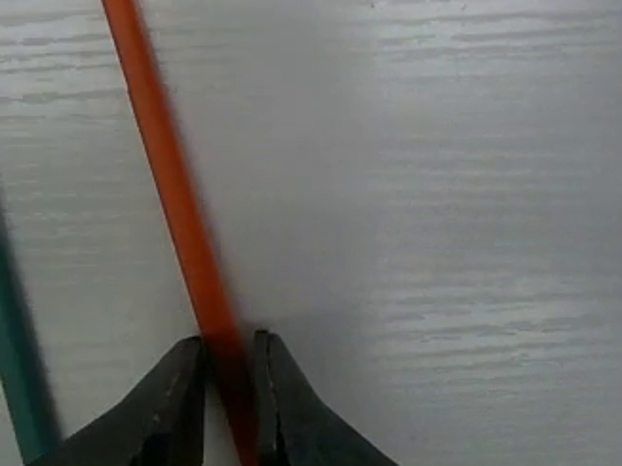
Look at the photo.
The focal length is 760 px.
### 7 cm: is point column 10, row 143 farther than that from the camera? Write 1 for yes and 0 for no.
1

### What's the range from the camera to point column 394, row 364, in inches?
Close to 5.9 in.

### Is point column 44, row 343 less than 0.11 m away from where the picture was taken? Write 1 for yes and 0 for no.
0

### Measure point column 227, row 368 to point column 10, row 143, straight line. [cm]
6.0 cm

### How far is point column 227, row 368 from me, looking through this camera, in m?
Roughly 0.148 m.

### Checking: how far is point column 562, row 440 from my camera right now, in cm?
15.5 cm from the camera.

